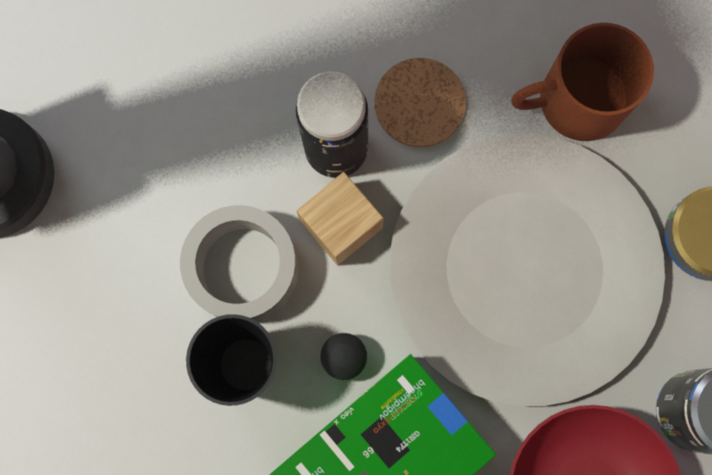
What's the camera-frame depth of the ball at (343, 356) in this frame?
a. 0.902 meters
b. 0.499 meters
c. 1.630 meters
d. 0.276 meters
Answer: a
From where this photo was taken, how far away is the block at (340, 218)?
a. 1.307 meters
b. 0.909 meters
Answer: b
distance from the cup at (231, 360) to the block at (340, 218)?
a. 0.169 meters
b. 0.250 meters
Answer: a
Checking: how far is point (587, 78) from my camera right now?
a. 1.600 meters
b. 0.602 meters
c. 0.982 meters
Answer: c
